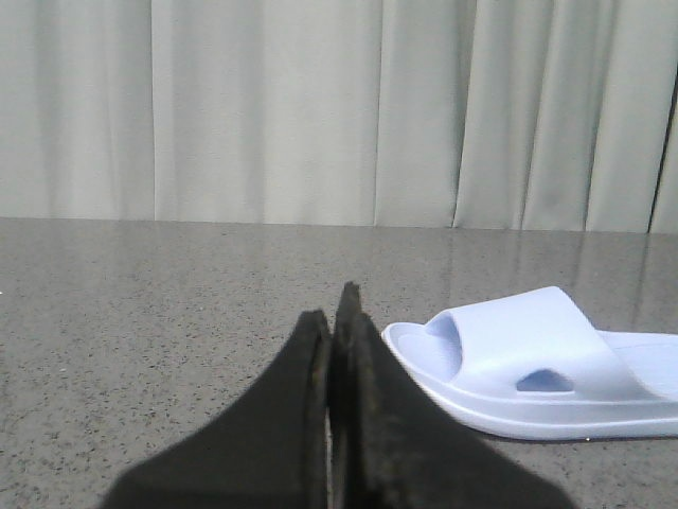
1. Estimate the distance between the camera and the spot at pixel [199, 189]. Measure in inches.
The depth is 29.1 inches.
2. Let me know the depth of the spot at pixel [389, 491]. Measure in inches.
It's about 2.3 inches away.
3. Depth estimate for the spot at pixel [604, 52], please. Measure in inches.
The spot at pixel [604, 52] sits about 27.8 inches away.
